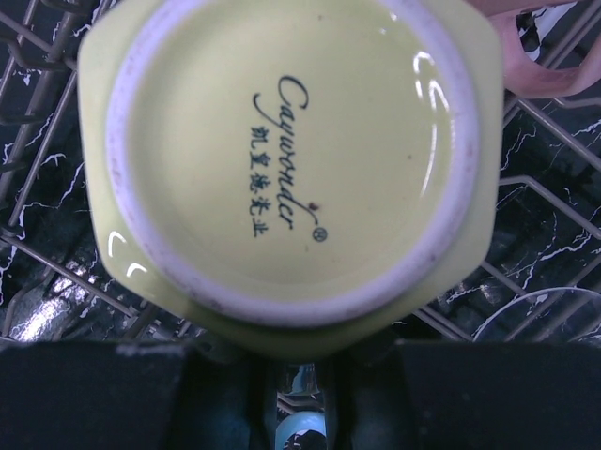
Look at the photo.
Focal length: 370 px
Determine whether the gripper is lined up with the pink mug to a tolerance of 2 inches.
no
what depth is the pink mug at
I need it in inches. Just the number.
5.6
